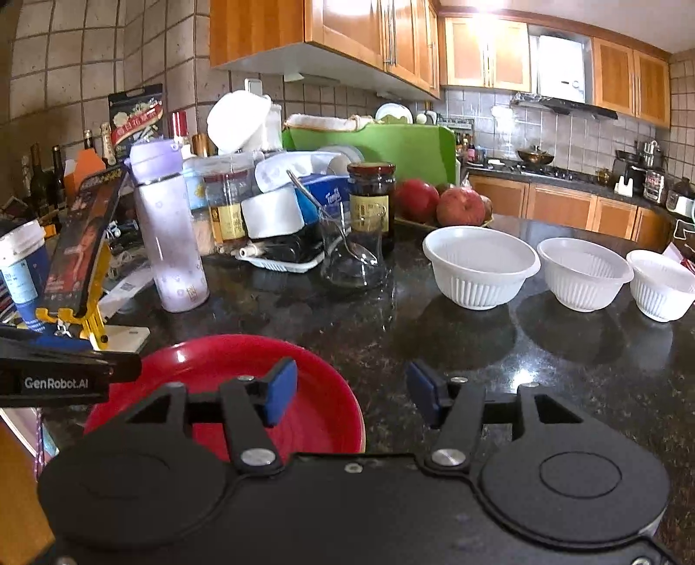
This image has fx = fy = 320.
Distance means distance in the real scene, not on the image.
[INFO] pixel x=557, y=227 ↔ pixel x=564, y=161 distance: 247.9 centimetres.
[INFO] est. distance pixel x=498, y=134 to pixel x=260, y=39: 247.3 centimetres.
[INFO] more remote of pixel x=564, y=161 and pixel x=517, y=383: Pixel x=564, y=161.
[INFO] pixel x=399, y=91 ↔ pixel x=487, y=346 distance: 197.3 centimetres.
